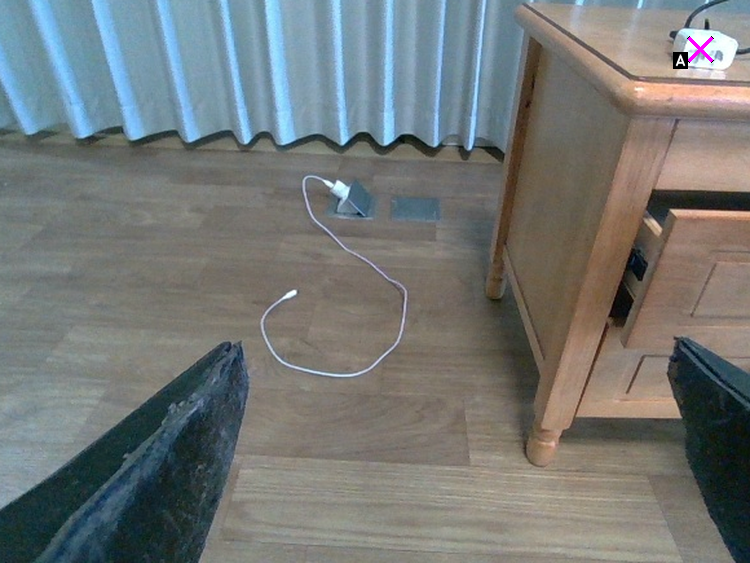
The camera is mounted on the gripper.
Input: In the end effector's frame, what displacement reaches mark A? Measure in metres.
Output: Right by 0.235 m, up by 0.010 m and forward by 0.364 m
